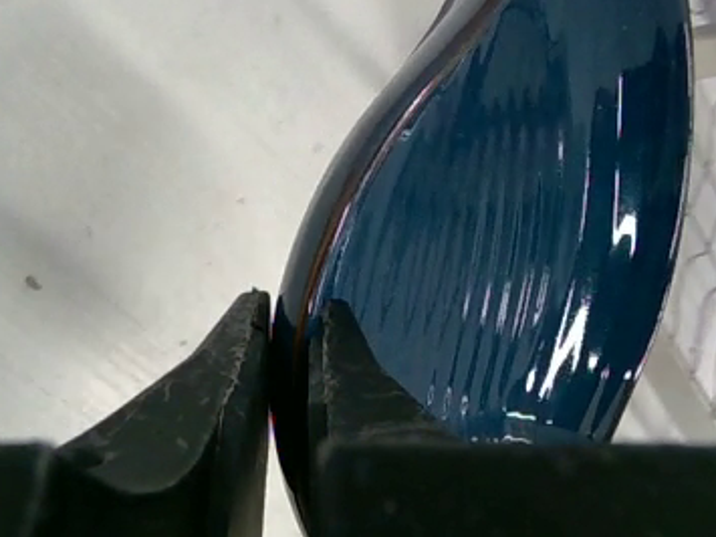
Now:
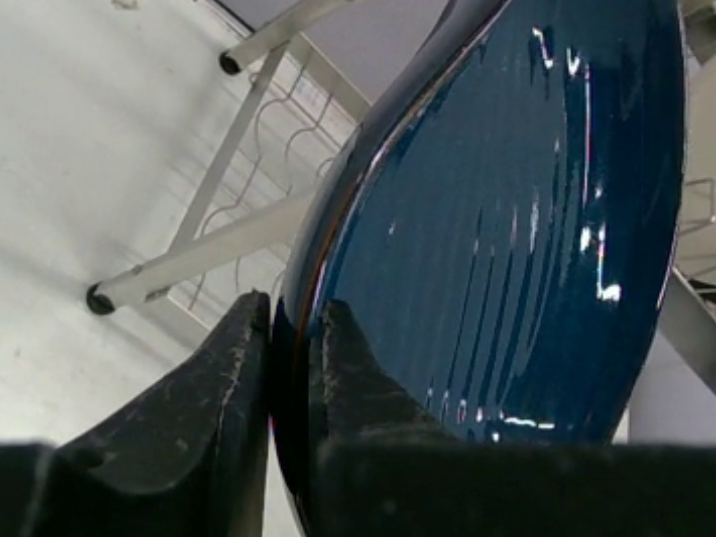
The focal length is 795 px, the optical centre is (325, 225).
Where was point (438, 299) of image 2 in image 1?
moved
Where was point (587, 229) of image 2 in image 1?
moved
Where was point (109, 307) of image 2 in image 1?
hidden
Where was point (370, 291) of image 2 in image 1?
moved
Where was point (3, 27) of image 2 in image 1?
out of view
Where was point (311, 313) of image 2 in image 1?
on the gripper
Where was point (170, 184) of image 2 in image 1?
out of view
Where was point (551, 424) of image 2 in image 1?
moved
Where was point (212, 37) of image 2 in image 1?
out of view
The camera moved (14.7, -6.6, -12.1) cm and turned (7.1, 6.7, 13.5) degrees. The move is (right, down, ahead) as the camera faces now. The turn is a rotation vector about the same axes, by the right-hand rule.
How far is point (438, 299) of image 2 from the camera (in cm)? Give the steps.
In image 1: it moved, so can't triangulate
Depth ≈ 16.3 cm
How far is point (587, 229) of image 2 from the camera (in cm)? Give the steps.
In image 1: it moved, so can't triangulate
Depth ≈ 19.3 cm
